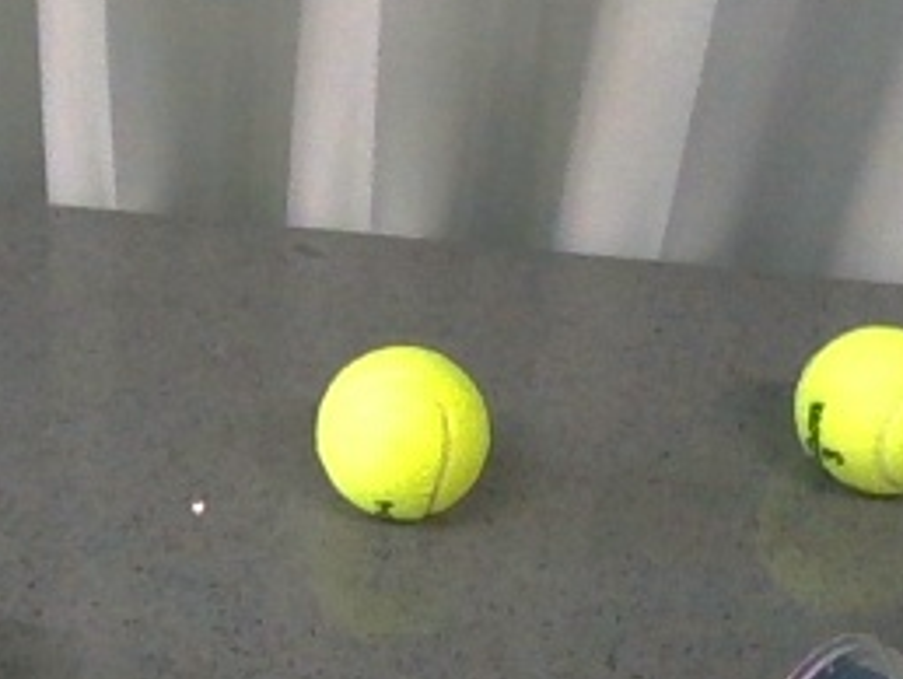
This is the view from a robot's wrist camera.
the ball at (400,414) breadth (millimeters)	66
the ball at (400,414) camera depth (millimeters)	528
